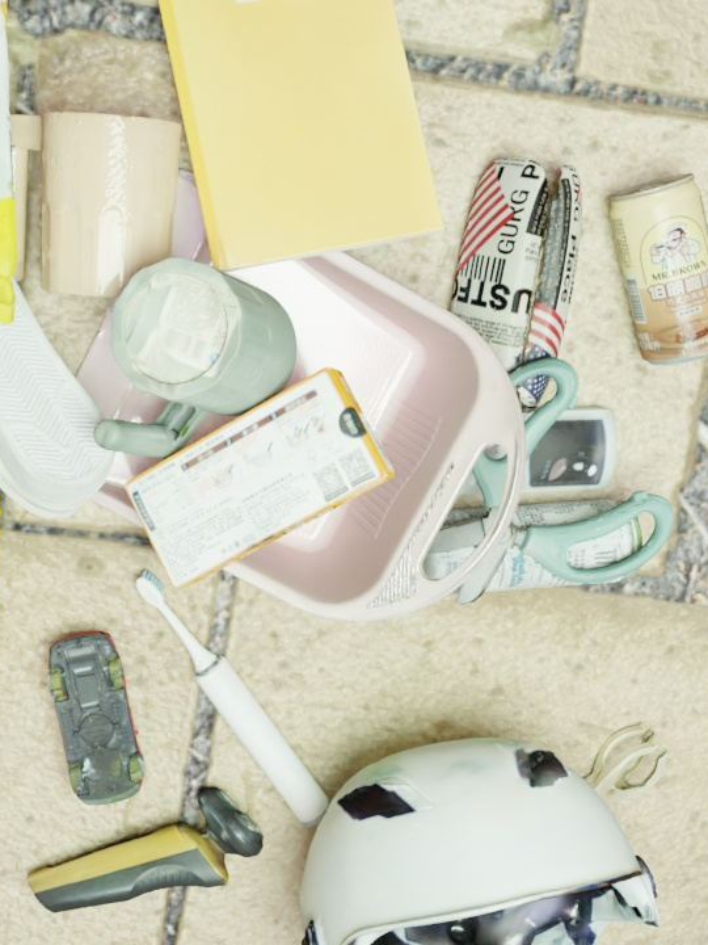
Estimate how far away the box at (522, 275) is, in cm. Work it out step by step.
Opposite edges: (535, 161), (501, 361)
Real size ≈ 13.4 cm
Size in the image = √((535 - 501)² + (361 - 161)²) = 203 px
Focal length ≈ 1200 px
Depth = focal length · real size / size in the image = 1200 · 13.4 / 203 = 79.2 cm
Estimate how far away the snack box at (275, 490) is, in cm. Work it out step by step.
Opposite edges: (148, 534), (364, 420)
Real size ≈ 14.9 cm
Size in the image = √((364 - 148)² + (534 - 420)²) = 244 px
Depth = focal length · real size / size in the image = 1200 · 14.9 / 244 = 73.3 cm
